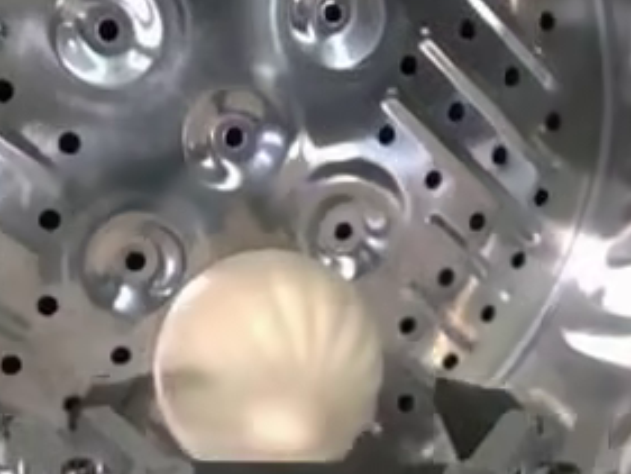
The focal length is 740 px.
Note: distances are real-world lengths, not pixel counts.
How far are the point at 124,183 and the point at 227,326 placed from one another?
0.190 feet

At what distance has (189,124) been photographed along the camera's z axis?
22.9 centimetres

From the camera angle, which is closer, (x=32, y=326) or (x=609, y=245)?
(x=32, y=326)

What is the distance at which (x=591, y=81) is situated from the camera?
272mm

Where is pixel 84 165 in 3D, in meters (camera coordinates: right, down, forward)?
(-0.071, -0.022, 0.221)

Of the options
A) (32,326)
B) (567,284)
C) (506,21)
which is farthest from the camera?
(567,284)

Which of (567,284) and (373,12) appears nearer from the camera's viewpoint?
(373,12)

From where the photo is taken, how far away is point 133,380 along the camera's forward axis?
24.5cm

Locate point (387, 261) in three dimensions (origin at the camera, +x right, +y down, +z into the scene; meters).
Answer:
(0.025, 0.009, 0.263)

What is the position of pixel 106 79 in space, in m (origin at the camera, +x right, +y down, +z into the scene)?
(-0.063, -0.047, 0.217)

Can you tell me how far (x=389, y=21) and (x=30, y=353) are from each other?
15.9 centimetres

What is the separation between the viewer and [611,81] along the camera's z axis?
26.9 centimetres

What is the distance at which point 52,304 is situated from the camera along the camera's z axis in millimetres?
233

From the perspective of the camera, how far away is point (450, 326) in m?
0.278

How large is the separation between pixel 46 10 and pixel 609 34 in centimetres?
18.9

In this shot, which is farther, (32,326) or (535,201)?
(535,201)

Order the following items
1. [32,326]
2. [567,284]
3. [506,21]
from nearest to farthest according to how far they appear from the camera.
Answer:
[32,326]
[506,21]
[567,284]

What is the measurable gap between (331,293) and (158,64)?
94mm

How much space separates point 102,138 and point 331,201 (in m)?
0.079

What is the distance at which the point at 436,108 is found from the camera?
25.7 centimetres

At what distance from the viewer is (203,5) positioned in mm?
221

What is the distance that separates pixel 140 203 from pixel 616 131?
0.563 ft

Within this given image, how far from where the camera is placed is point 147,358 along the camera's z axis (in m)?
0.243
